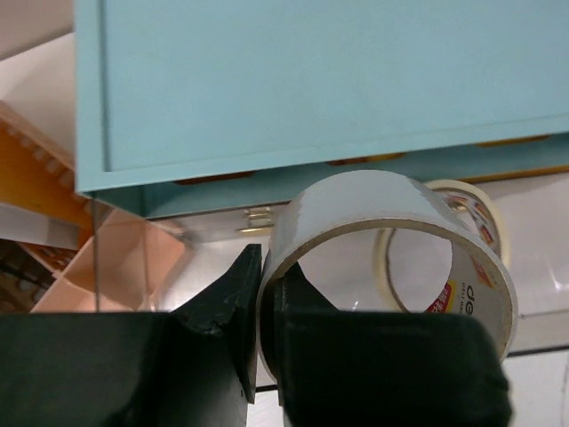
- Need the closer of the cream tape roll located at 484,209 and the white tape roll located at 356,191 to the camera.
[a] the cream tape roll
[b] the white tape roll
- b
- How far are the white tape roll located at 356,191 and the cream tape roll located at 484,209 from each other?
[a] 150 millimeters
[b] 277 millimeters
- a
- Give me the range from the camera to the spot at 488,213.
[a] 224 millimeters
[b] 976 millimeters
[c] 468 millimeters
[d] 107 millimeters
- a
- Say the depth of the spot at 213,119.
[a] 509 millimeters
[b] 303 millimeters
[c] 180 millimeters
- c
